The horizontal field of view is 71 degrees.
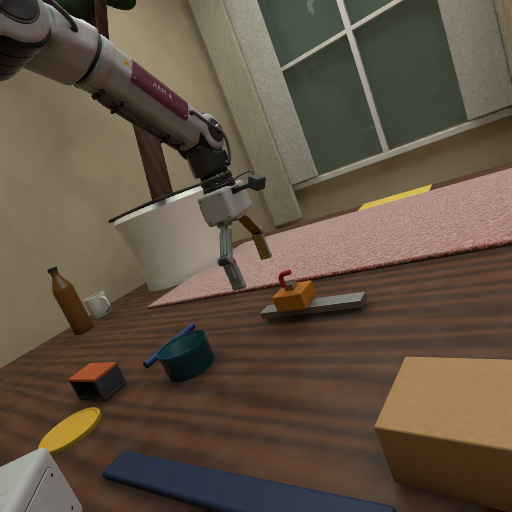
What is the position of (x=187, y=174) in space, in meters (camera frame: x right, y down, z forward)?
(-0.498, -0.592, 2.601)

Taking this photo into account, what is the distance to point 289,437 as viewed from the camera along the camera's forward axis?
1.345 feet

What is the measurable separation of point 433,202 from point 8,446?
1213 millimetres

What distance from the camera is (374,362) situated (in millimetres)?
481

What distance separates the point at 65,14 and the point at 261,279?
0.744 metres

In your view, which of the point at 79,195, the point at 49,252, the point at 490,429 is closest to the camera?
the point at 490,429

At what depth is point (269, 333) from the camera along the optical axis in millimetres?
695

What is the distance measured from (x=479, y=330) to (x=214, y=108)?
2.962 metres

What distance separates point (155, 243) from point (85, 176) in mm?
819

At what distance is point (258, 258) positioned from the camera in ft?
4.276

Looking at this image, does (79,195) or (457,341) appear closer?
(457,341)

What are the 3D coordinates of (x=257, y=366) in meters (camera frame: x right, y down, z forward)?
(0.002, 0.183, 0.592)

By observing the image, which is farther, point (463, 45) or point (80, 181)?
point (463, 45)

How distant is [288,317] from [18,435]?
0.573 metres

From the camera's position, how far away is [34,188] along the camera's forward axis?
172.8cm

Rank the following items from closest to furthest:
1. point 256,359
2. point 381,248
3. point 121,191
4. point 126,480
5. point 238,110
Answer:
point 126,480
point 256,359
point 381,248
point 121,191
point 238,110

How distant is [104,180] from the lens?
2044mm

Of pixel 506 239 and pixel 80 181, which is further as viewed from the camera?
pixel 80 181

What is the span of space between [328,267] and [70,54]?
673 millimetres

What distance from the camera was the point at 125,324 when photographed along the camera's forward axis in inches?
47.04

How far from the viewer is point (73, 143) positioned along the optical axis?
76.23 inches

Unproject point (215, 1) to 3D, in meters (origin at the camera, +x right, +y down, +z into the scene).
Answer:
(-0.318, -1.998, 2.810)

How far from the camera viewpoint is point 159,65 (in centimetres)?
259.1
